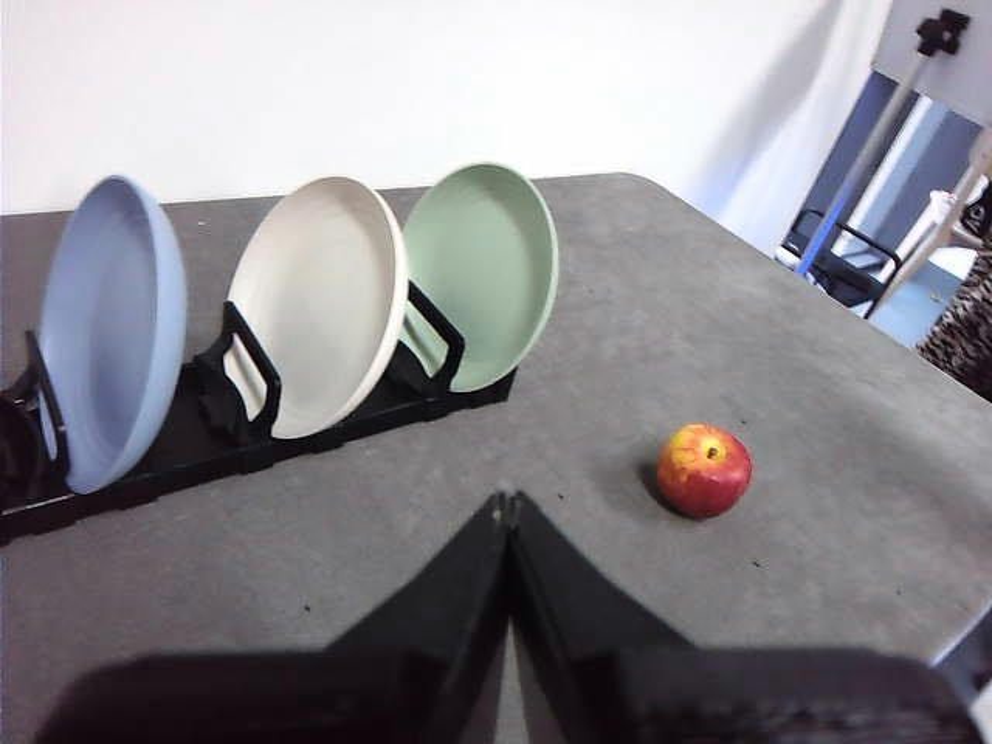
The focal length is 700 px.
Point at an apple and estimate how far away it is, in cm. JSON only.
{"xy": [704, 464], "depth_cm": 55.5}
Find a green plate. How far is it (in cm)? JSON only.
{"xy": [481, 239], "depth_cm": 62.9}
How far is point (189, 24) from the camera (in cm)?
68.1
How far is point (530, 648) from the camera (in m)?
0.100
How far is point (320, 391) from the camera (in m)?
0.526
